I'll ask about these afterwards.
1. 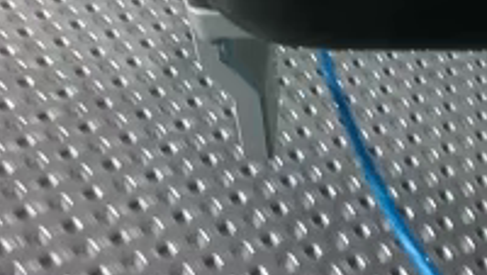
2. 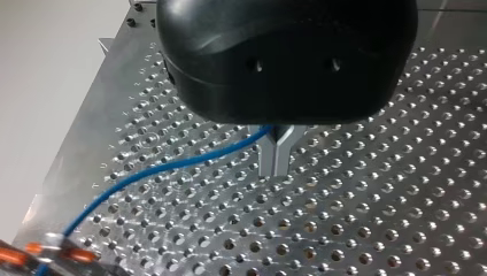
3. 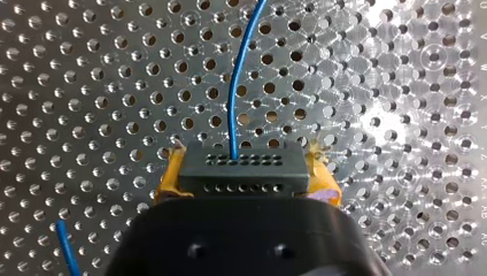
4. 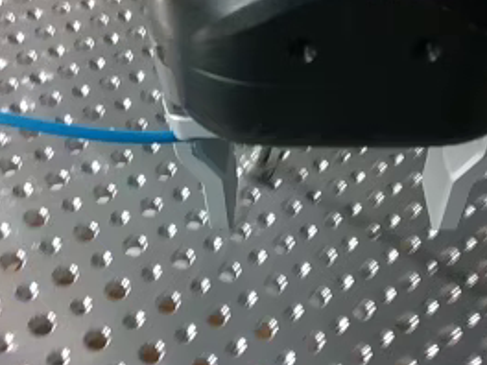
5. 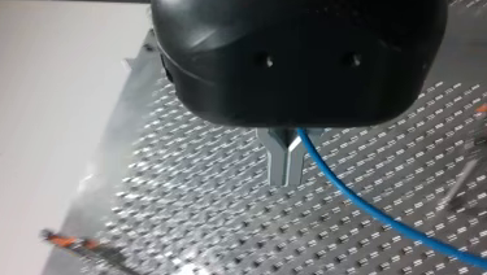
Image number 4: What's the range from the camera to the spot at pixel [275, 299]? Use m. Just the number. 0.231
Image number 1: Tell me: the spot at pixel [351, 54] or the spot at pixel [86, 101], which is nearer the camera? spot at pixel [86, 101]
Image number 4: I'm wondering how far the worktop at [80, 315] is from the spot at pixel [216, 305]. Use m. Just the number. 0.051
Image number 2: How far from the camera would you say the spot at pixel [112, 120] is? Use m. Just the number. 0.342
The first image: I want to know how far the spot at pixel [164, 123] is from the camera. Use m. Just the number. 0.382
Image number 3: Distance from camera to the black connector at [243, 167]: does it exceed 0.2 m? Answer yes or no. No.
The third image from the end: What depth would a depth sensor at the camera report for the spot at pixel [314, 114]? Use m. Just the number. 0.239
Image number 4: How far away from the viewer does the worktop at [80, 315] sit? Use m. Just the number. 0.212
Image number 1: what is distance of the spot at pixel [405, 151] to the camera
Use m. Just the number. 0.393
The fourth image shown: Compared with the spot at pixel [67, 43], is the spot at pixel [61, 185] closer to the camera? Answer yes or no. Yes.
